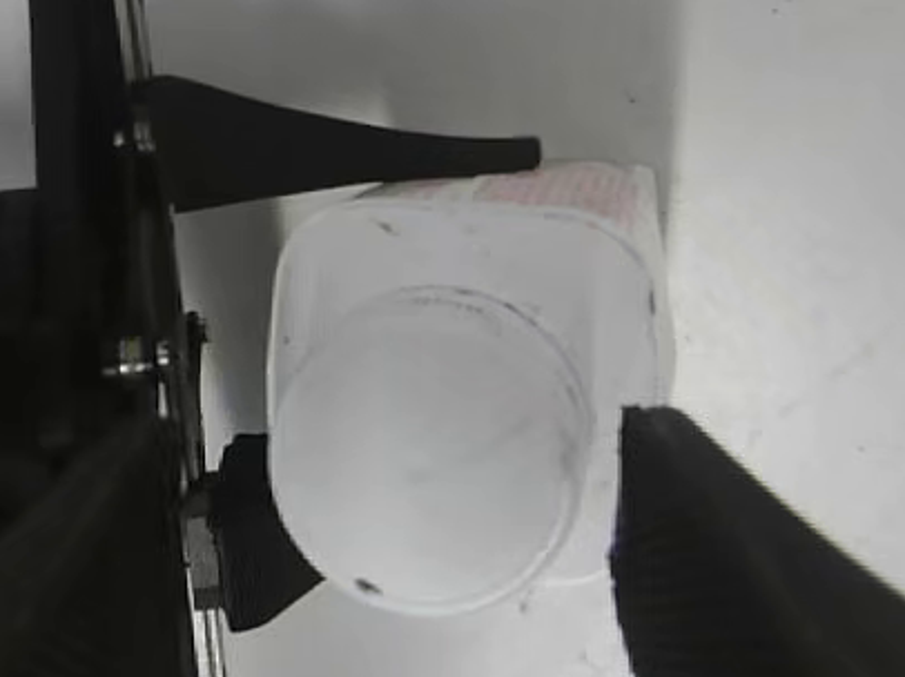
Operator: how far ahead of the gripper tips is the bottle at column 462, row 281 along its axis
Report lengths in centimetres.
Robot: approx. 2.5 cm
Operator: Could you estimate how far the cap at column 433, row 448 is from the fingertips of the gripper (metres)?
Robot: approx. 0.006 m
